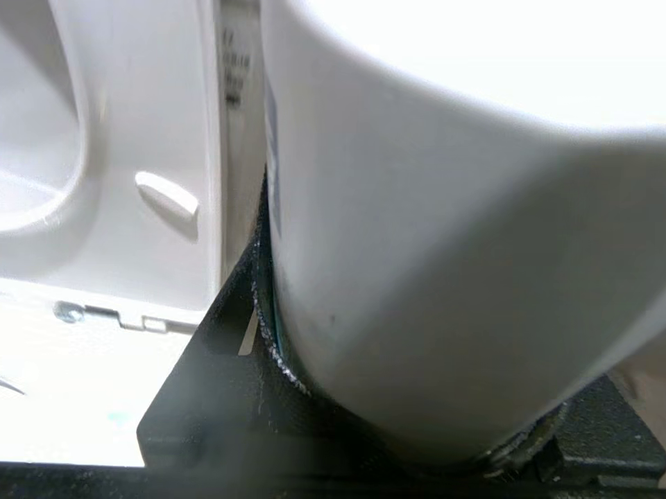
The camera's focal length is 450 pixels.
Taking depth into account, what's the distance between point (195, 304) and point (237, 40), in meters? Roughly 0.221 meters in a straight line.
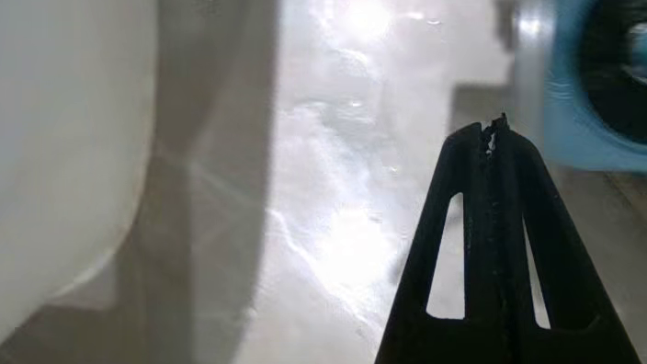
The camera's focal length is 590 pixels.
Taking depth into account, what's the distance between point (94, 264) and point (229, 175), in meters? Roughly 0.116 meters in a straight line.
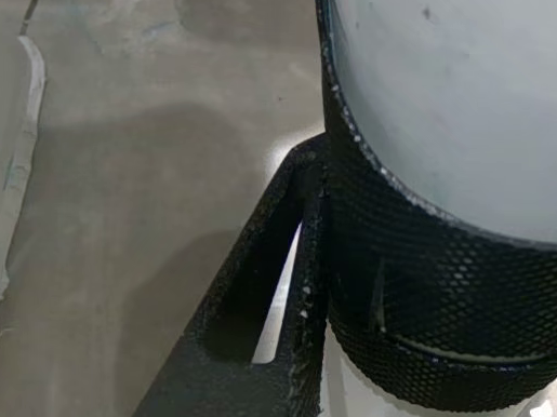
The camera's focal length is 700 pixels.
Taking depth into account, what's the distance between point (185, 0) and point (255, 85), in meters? Roughly 0.066 meters in a straight line.
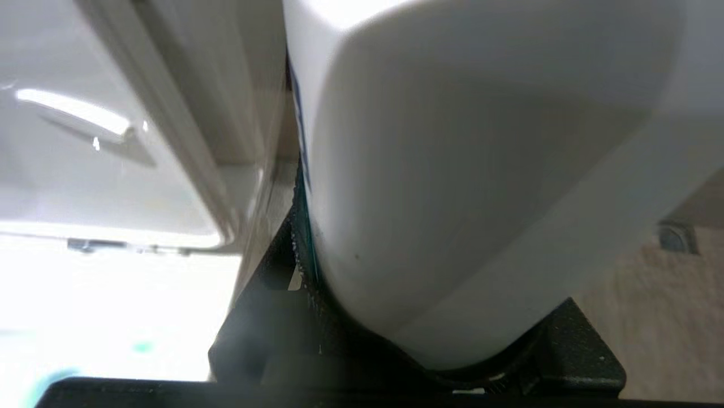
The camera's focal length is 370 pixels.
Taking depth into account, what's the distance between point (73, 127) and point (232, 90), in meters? Roughly 0.100 meters in a straight line.
